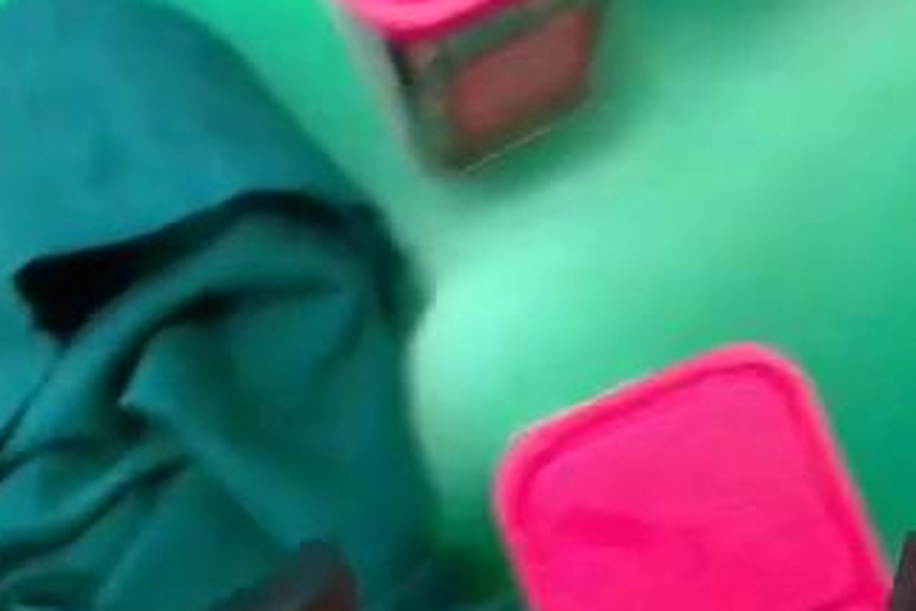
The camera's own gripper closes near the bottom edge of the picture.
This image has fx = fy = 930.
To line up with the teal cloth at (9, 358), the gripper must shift left.
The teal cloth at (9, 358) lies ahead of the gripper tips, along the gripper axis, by 6.7 cm.
